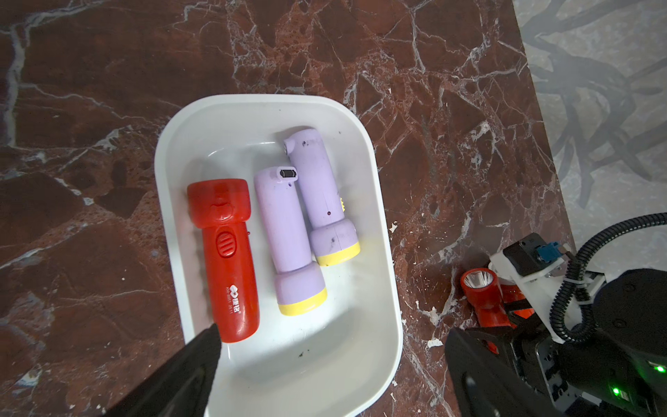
Tell me whether the jaws would still fall short of the lavender flashlight at (299,280) once pushed 5.3 cm along their axis. (yes/no)
=> yes
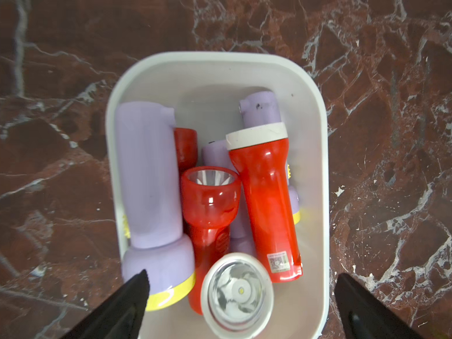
Tell me whether the jaws would still fall short of the white tub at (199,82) once pushed 22 cm along their axis. (yes/no)
=> no
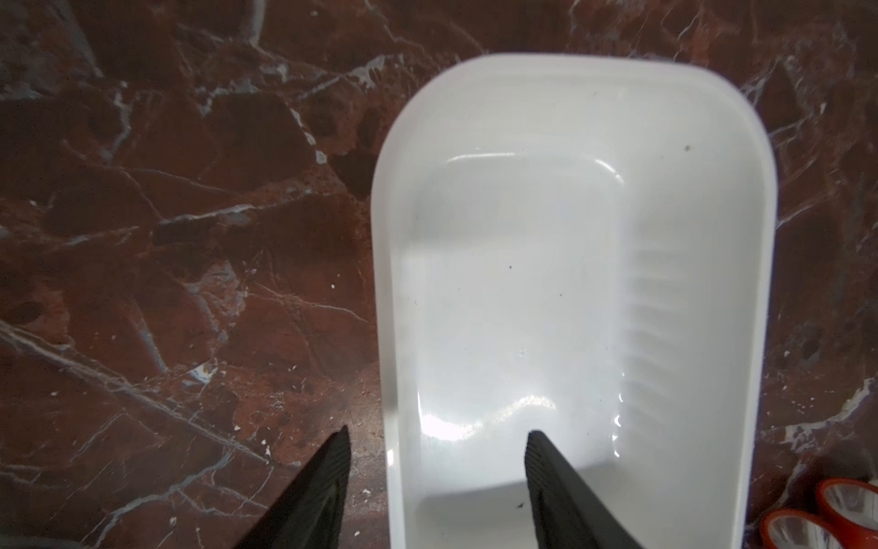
Tell me whether the jaws would still fall short of the white tub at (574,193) once pushed 7 cm along their axis. (yes/no)
=> yes
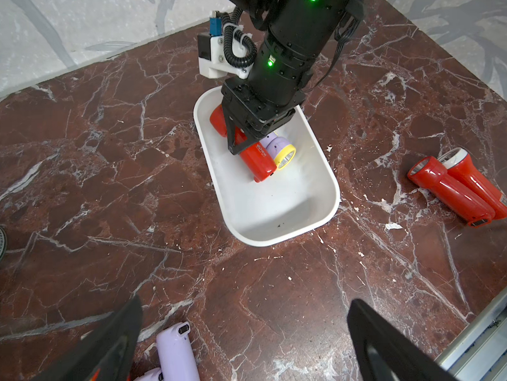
Tell me whether the jaws would still fall short of the red flashlight at (428,174) once pushed 30 cm along their axis. (yes/no)
=> no
